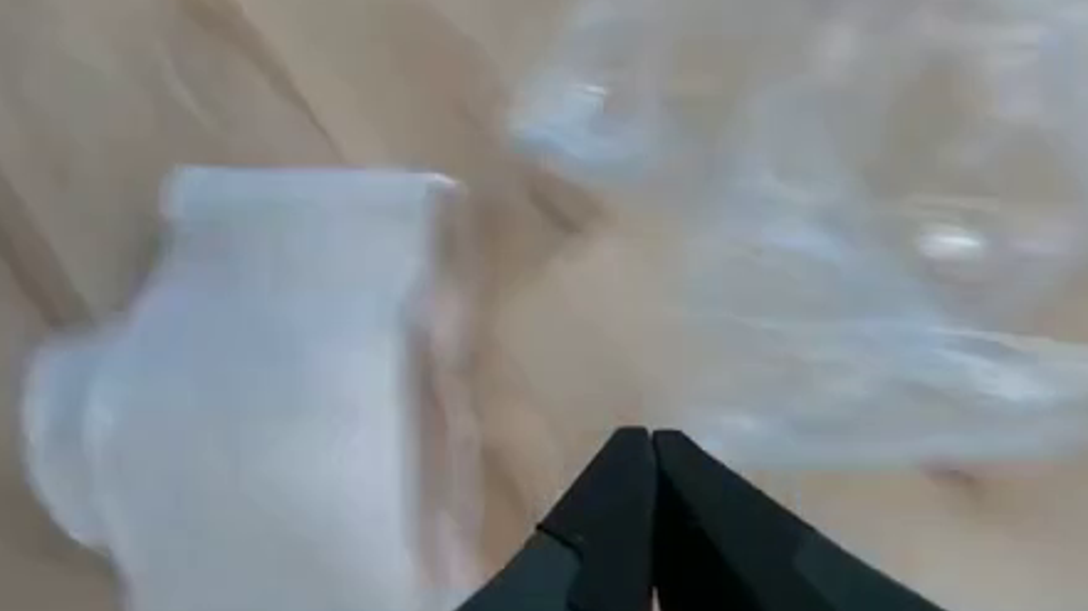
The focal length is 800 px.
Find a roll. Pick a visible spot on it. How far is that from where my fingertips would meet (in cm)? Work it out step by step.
Where the fingertips would meet: pixel (650, 462), depth: about 10.9 cm
Roll: pixel (268, 446), depth: about 18.4 cm
Forward = object depth - fingertip depth = 18.4 - 10.9 = 7.5 cm
Right of the fingertips: about -8.0 cm
Down from the fingertips: about 0.9 cm
Total distance = sqrt(forward^2 + right^2 + down^2) = sqrt(7.5^2 + (-8.0)^2 + 0.9^2) = 11.0 cm
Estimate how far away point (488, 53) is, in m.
0.202
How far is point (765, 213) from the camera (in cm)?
18.4
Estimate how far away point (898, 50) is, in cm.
17.8
